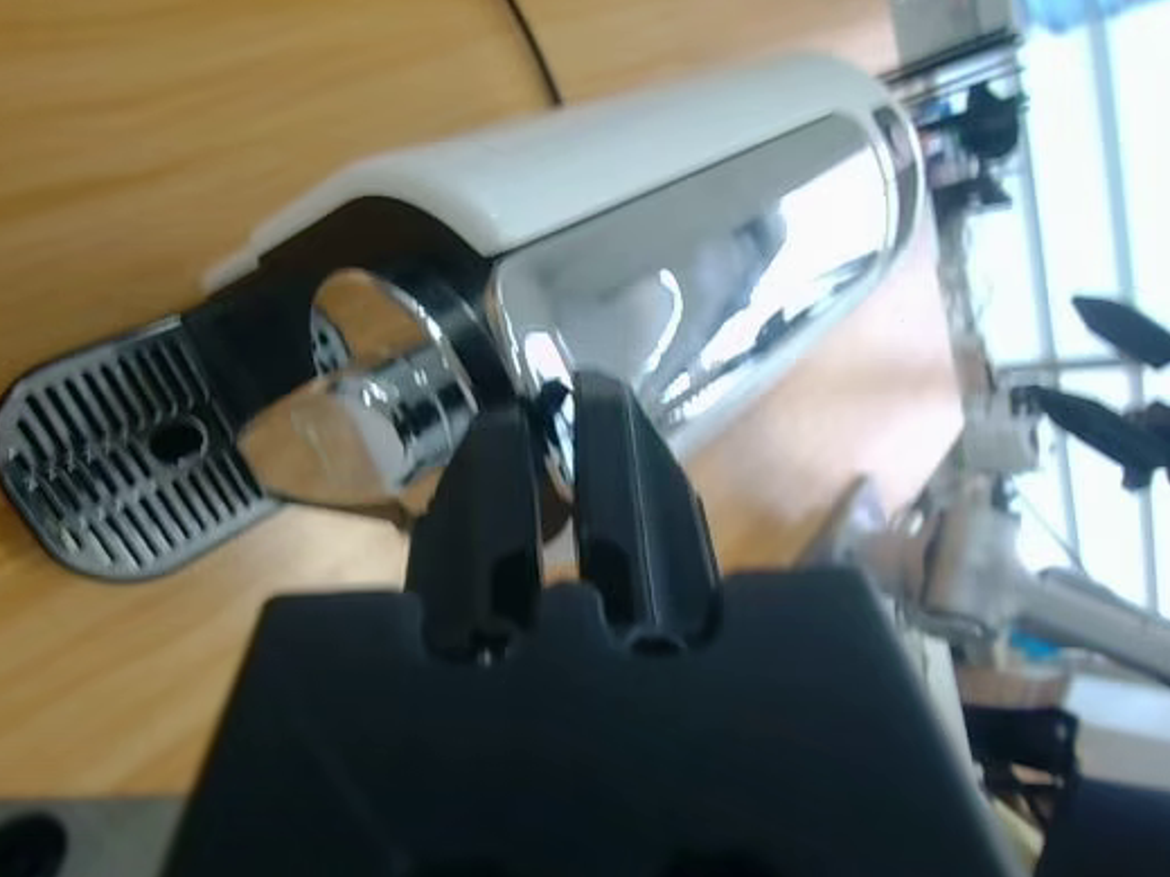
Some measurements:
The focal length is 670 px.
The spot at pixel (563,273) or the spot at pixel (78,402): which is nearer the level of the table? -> the spot at pixel (78,402)
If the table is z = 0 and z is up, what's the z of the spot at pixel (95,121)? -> roughly 0 millimeters
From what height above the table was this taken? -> roughly 301 millimeters
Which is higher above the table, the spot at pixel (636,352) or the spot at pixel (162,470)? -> the spot at pixel (636,352)
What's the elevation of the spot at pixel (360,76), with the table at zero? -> roughly 0 millimeters
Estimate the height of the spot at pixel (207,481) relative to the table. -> roughly 24 millimeters
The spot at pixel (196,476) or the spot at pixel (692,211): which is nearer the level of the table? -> the spot at pixel (196,476)
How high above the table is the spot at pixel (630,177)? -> roughly 200 millimeters
